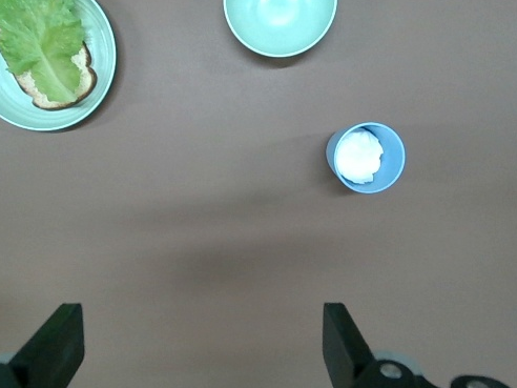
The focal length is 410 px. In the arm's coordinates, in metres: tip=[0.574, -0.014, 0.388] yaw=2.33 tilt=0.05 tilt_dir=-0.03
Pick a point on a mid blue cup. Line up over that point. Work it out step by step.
Mid blue cup: at (393, 158)
Spot straight below the gripper: (233, 167)
Offset right in the picture ≈ 0.190 m
Offset up in the picture ≈ 0.018 m
Picture right, in the arm's axes = (cos(yaw), sin(yaw)) = (cos(2.33), sin(2.33)) = (-0.688, 0.725)
Picture up, in the arm's axes = (-sin(yaw), cos(yaw)) = (-0.725, -0.688)
Move = offset right × picture right + offset up × picture up = 0.190 × (-0.688, 0.725) + 0.018 × (-0.725, -0.688) = (-0.144, 0.125) m
Goal = tip + move = (0.574, -0.014) + (-0.144, 0.125) = (0.430, 0.111) m
Distance to move = √((-0.144)² + 0.125²) = 0.191 m
Lined up before the move (within 0.02 m)? 0.191 ≥ 0.02, so no
